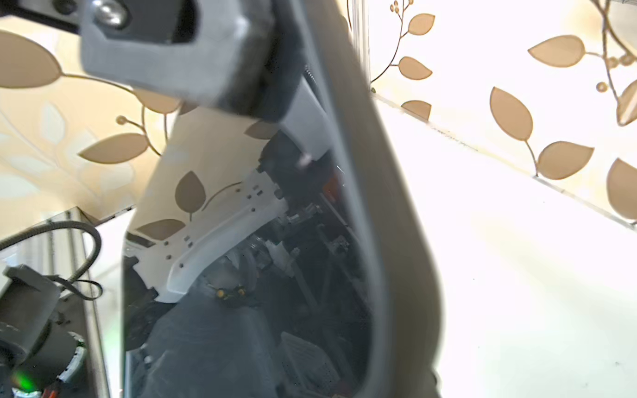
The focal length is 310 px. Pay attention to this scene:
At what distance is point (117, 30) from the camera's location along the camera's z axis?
86 millimetres

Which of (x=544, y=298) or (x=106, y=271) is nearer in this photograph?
(x=544, y=298)

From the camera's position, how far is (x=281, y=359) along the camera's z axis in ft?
0.530

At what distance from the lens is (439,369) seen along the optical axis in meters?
0.378

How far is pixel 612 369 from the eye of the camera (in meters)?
0.347

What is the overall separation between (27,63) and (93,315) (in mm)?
376

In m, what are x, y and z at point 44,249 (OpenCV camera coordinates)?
(-0.466, 0.078, 0.594)

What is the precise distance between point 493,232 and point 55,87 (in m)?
0.758

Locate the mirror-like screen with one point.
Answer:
(248,309)

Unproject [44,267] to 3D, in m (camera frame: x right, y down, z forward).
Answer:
(-0.444, 0.101, 0.569)

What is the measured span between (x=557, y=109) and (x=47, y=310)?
0.772 metres

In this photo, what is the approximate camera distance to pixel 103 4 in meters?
0.084

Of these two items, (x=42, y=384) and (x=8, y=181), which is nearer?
(x=42, y=384)

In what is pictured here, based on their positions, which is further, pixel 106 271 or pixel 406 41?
pixel 406 41

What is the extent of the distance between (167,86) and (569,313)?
1.693ft

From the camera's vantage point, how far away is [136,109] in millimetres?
630

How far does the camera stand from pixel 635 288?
40.0 cm

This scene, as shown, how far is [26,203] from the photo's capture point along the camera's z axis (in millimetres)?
617
